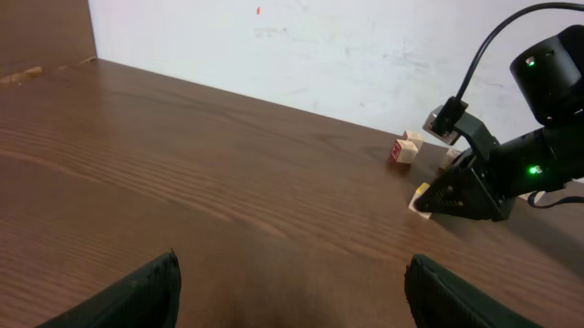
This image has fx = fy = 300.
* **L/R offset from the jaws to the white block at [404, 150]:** right 18.4 cm
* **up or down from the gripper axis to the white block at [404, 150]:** down
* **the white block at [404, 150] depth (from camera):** 49.6 cm
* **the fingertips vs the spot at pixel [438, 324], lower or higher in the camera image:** higher
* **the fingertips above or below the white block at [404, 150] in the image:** below
